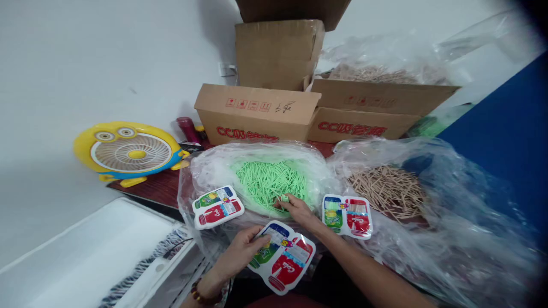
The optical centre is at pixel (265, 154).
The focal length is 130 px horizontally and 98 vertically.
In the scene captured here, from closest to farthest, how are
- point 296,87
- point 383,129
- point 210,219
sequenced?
1. point 210,219
2. point 383,129
3. point 296,87

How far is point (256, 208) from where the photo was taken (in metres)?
0.414

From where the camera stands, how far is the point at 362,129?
0.672 m

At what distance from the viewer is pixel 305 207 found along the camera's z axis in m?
0.355

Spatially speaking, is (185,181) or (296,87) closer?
(185,181)

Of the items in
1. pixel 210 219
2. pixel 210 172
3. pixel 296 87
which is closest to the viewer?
pixel 210 219

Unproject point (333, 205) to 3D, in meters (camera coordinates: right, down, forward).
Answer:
(0.200, 0.198, 0.396)

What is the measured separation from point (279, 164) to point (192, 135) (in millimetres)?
500

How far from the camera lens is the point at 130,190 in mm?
490

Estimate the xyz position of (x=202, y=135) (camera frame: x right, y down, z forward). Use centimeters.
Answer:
(-36.1, -15.3, 77.3)

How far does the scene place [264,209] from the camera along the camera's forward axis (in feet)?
1.344

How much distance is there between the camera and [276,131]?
19.50 inches

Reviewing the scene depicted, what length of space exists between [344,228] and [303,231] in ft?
0.377

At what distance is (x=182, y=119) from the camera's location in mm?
630

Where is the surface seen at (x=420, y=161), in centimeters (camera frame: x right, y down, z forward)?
(58.4, 3.3, 50.5)

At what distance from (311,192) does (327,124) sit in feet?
1.587

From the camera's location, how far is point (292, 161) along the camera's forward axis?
52.4 cm

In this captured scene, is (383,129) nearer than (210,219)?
No

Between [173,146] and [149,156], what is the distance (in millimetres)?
87

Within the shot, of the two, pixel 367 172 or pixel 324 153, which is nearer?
pixel 367 172

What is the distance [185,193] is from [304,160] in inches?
17.59

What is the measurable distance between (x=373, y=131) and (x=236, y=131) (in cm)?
66.8

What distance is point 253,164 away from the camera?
52.5 cm
